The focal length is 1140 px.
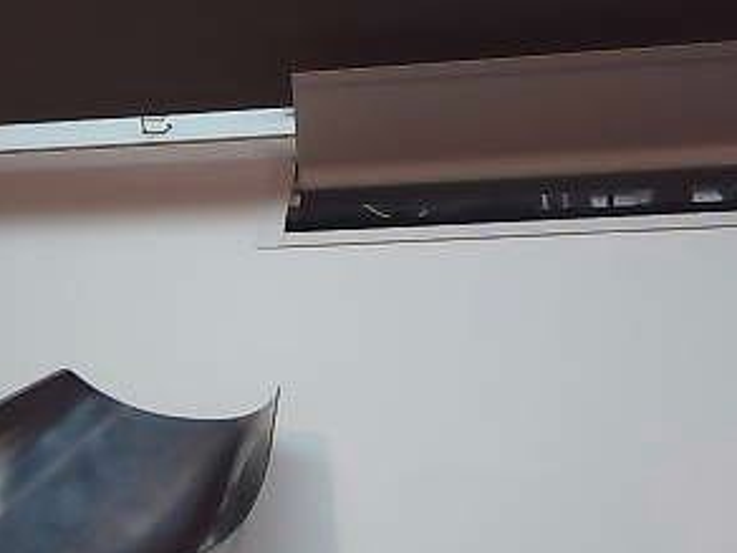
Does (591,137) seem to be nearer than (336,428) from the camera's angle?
No

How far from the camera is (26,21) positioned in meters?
0.626

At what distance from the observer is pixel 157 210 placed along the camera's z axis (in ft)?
2.056

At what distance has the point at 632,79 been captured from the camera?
2.018 feet

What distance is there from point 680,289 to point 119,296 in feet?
0.827

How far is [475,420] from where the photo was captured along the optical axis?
0.428 meters

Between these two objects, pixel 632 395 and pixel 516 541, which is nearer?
pixel 516 541

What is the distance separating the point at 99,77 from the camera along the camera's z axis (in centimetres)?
64.3

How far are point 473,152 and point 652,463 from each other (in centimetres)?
27.1

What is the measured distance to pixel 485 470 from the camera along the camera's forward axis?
0.401 m

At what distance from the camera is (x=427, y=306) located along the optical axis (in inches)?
19.96

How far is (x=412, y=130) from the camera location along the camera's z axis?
0.630 metres

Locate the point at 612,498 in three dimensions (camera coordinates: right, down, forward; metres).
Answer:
(0.079, 0.072, 0.384)

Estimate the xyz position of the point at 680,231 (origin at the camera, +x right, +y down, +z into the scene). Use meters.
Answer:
(0.144, -0.021, 0.554)

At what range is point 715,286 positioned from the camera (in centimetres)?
50.5

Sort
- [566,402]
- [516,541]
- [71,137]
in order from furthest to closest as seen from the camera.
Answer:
[71,137]
[566,402]
[516,541]

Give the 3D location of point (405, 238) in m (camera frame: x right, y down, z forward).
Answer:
(0.018, -0.019, 0.571)

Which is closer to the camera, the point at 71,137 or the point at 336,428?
the point at 336,428

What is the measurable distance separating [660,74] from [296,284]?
0.227 metres

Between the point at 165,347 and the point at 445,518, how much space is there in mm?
165

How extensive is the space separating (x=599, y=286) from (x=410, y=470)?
15.3 cm

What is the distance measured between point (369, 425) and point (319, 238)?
0.166 m

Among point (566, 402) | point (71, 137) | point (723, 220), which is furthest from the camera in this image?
point (71, 137)
